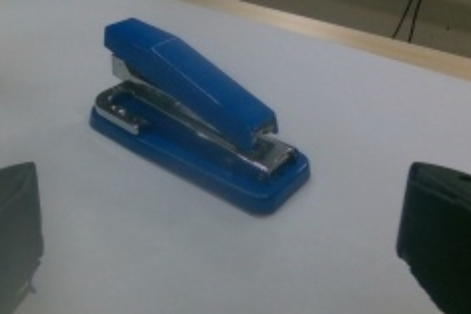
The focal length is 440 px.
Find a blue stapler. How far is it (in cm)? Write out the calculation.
Location: (179, 113)
Endpoints: (172, 169), (223, 72)
Apparent size = sqrt((223 - 172)^2 + (169 - 72)^2) = 110 px
Actual size ≈ 5.8 cm
Depth = focal length * actual size / apparent size = 440 * 5.8 / 110 = 23.2 cm
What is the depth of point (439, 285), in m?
0.08
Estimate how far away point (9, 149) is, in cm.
25.3
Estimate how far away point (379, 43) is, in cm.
43.2
